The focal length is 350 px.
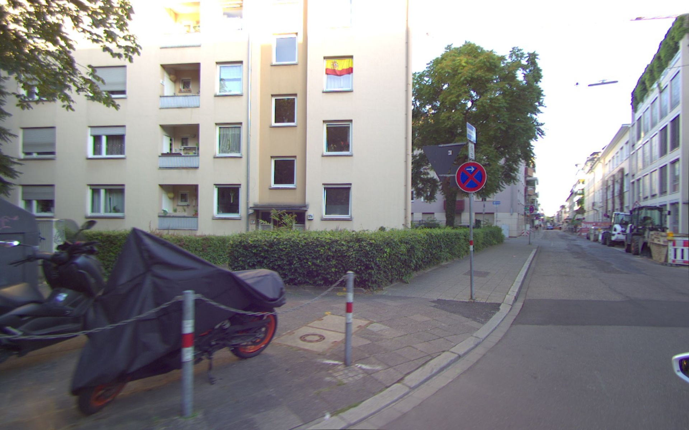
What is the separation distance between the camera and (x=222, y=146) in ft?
55.0

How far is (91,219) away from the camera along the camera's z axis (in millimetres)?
17285

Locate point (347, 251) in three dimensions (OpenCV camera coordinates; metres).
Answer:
(0.01, 0.68, 7.40)

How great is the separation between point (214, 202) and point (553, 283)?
552 inches

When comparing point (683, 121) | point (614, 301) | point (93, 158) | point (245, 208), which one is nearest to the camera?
point (614, 301)

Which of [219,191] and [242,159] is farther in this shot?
[219,191]

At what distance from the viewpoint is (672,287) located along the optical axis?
8.59 m

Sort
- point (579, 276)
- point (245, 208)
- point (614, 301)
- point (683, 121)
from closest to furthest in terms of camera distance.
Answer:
1. point (614, 301)
2. point (579, 276)
3. point (245, 208)
4. point (683, 121)

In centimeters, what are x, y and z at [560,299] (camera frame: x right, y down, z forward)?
(445, 164, 738)

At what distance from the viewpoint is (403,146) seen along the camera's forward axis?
15.5 meters

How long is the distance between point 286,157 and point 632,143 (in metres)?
42.0

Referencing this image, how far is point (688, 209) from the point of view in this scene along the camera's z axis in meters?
25.7

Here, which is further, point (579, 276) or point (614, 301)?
point (579, 276)

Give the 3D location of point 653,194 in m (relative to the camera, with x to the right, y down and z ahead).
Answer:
(27.44, -1.99, 31.67)

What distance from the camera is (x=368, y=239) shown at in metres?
7.48

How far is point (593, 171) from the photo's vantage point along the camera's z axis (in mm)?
70080

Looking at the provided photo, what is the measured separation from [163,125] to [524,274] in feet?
56.1

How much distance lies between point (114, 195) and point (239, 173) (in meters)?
6.90

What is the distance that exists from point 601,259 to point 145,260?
17006mm

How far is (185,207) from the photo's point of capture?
1800 centimetres

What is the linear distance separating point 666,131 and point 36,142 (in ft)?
141

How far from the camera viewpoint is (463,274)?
33.3 ft
